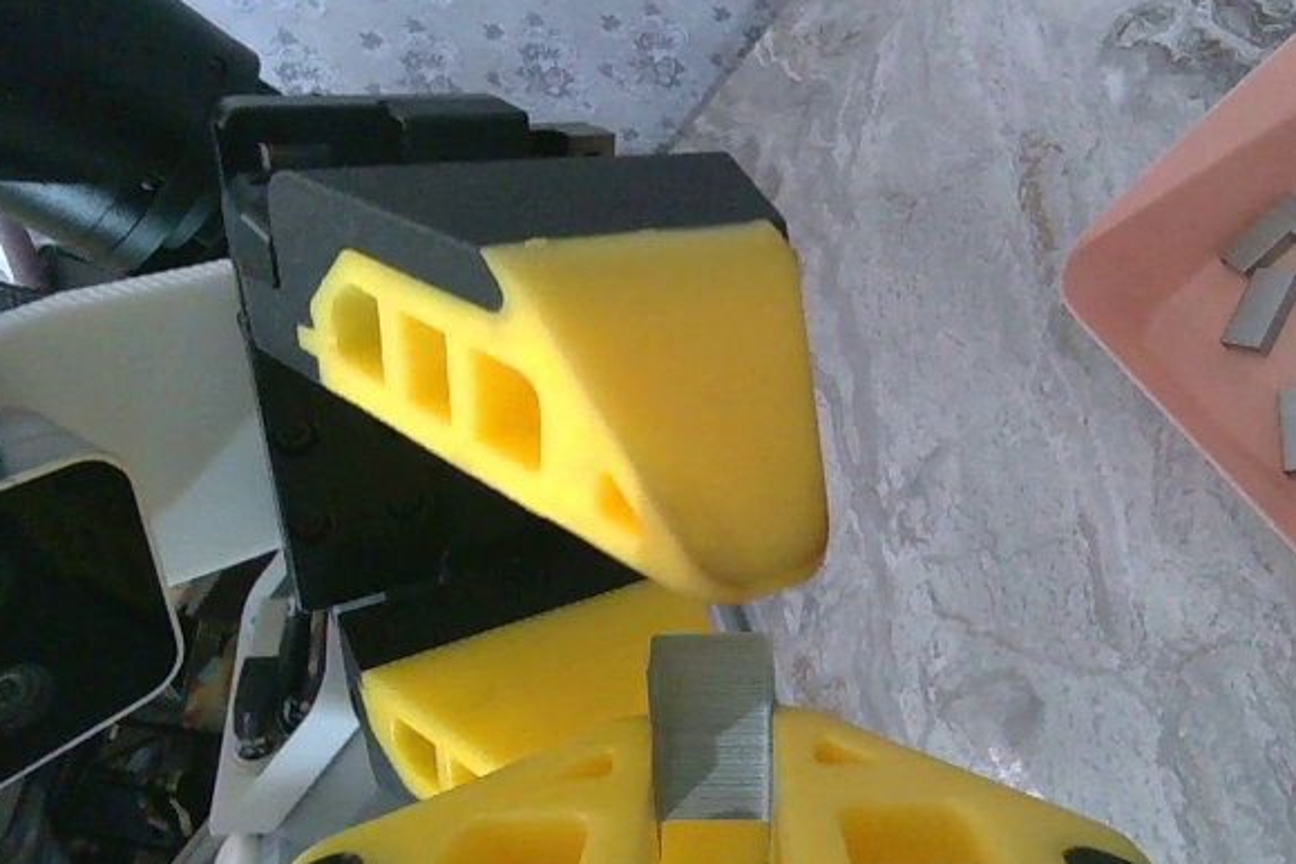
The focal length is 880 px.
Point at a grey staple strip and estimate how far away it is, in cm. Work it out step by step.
Pixel: (1274, 286)
Endpoints: (1244, 346), (1283, 268)
Apparent size = √((1283 − 1244)² + (346 − 268)²) = 87 px
Real size ≈ 2.6 cm
Depth = focal length × real size / apparent size = 880 × 2.6 / 87 = 26.3 cm
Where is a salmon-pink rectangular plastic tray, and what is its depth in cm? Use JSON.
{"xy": [1151, 291], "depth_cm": 28.8}
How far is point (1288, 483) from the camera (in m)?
0.24
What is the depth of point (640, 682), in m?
0.13
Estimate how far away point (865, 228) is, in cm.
43.6
